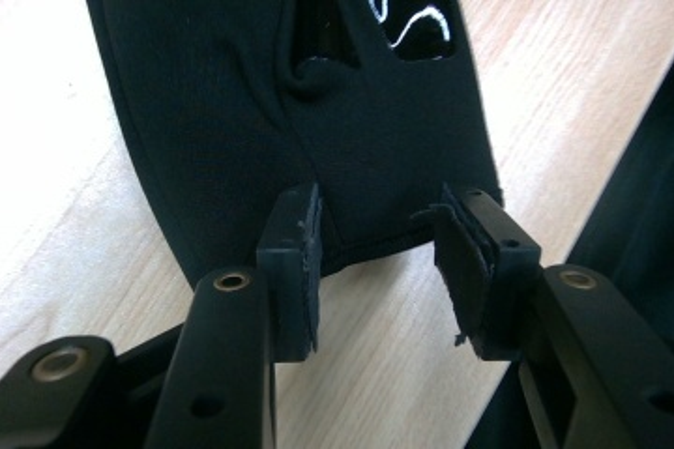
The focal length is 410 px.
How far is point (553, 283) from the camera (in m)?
0.070
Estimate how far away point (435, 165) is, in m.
0.107
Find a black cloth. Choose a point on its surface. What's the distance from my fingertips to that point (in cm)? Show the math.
Where the fingertips would meet: at (370, 207), depth ≈ 10.8 cm
Black cloth: at (251, 120), depth ≈ 9.7 cm
Ahead = object depth - fingertip depth = 9.7 - 10.8 = -1.1 cm
Right of the fingertips ≈ -2.9 cm
Down from the fingertips ≈ -2.0 cm
Distance = √(ahead² + right² + down²) = √((-1.1)² + (-2.9)² + (-2.0)²) = 3.7 cm
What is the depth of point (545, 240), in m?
0.134
